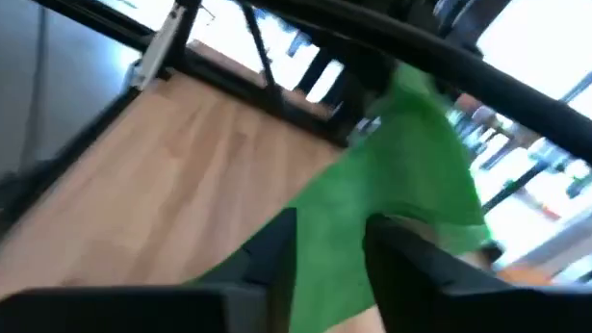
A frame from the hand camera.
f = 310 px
**Measure how far the bandage at pixel 393,176 and point 410,154 are from each other. Round it. Reply in plain English.**
Around 1 centimeter, point to point.

**Checking: how far is the bandage at pixel 393,176 from my camera right now? Round it. Reply in plain English.**
Looks like 11 centimeters.

**Tell me how much more distant point 20,83 is than point 410,154. Round it. Reply in plain English.**
Point 20,83 is 26 centimeters farther back.

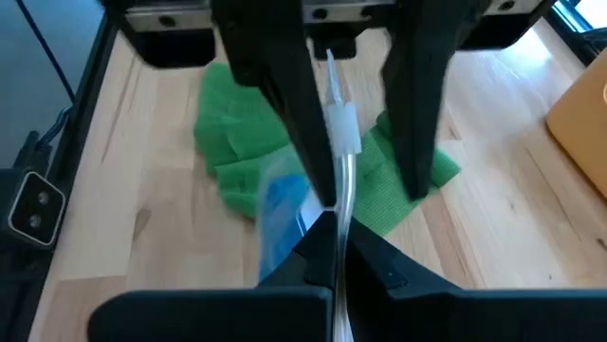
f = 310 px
**Measure how far point 217,300 and point 80,192 are from each other. Round it. Reply in plain English.**
Around 28 centimeters, point to point.

**Checking: how far is point 452,116 from my camera right now? Round it. Reply in plain English.**
Looks like 39 centimeters.

**Tell me how much more distant point 76,265 is than point 483,327. Round it. Reply in plain English.**
Point 76,265 is 19 centimeters farther back.

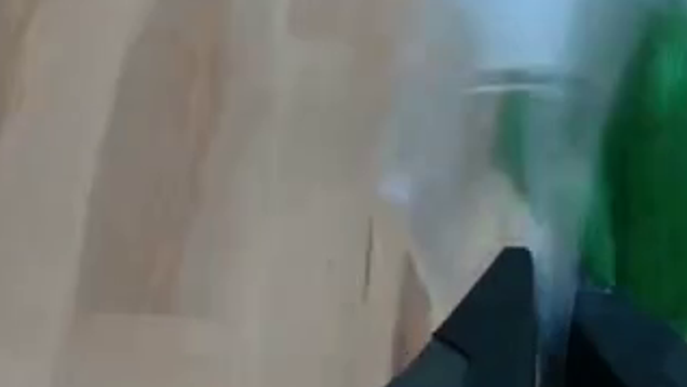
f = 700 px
**Measure how far point 189,290 and point 335,234 are from each other. Round it. Reply in plain English.**
Around 4 centimeters, point to point.

**Checking: how far is point 485,308 from my camera right now? Round it. Reply in plain English.**
Looks like 8 centimeters.

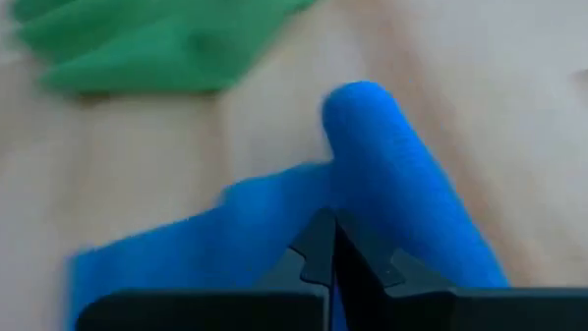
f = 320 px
**Measure how far the roll at pixel 397,175 and point 104,12 are from each other. Round it. Reply in plain English.**
Around 22 centimeters, point to point.

**Checking: how far is the roll at pixel 397,175 from my camera right now? Round it. Reply in plain English.**
Looks like 11 centimeters.

